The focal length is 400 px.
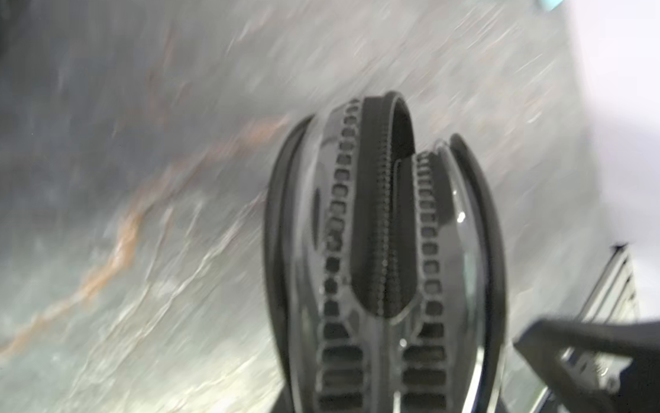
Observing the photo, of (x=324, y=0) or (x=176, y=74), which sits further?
(x=324, y=0)

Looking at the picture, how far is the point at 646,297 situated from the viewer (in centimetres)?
60.4

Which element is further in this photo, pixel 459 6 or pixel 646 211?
pixel 646 211

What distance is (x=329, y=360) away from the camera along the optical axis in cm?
6.3

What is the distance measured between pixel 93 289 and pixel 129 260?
1.5 cm

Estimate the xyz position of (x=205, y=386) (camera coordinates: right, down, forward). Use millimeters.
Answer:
(-55, 75, 206)

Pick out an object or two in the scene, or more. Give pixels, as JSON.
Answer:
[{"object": "case", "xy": [381, 234]}]

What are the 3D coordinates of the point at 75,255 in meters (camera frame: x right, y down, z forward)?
(-0.098, 0.016, 0.174)

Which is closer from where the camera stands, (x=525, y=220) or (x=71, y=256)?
(x=71, y=256)

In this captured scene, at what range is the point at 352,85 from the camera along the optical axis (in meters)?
0.26

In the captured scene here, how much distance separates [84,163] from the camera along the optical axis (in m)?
0.17

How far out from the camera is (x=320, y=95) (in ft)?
0.80

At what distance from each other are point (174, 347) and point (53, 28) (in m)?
0.13

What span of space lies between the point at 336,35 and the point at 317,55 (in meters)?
0.02

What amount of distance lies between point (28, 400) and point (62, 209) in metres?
0.06

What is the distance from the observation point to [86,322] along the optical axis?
0.580 ft

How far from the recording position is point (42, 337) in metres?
0.17

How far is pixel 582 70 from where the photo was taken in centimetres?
53.4
